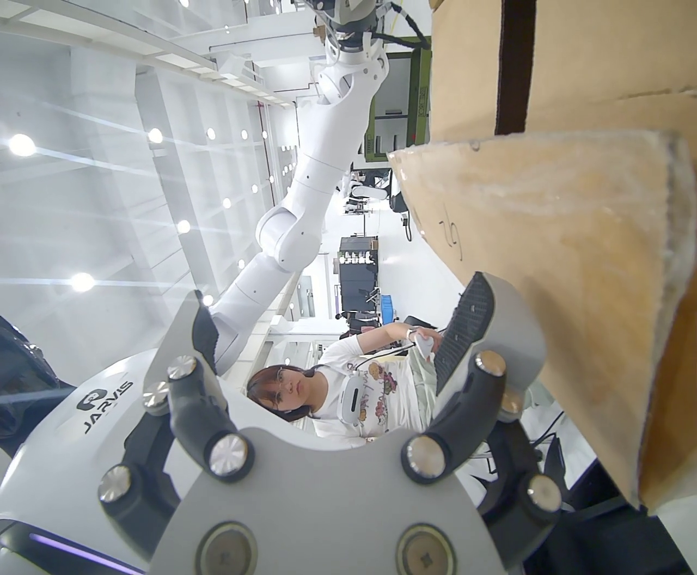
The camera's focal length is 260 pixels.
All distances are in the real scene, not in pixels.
> The spot at column 159, row 11 and the spot at column 458, row 406: distance? Tell me briefly.
My estimate is 6.79m.
> The spot at column 197, row 413 and the spot at column 220, row 227: distance? Tell me briefly.
My estimate is 6.41m.
> The spot at column 335, row 75 and the spot at column 194, row 234: distance? Tell me briefly.
My estimate is 5.76m.
> Give me the range from the camera to the spot at column 335, row 75. Tell me briefly.
It's about 0.36m away.
> Need to know the nearer one: the spot at column 56, row 224 or the spot at column 220, row 227. Tell me briefly.
The spot at column 56, row 224, it seems.
> Tell me the distance from the camera to the spot at column 194, row 234. Tell me briefly.
Around 5.28m.
> Tell me how far into the scene the spot at column 458, row 406 sits, measured from the camera. Tell me briefly.
The spot at column 458, row 406 sits about 0.07m away.
> Find the depth of the spot at column 197, row 413. Tell me briefly.
Its depth is about 0.07m.
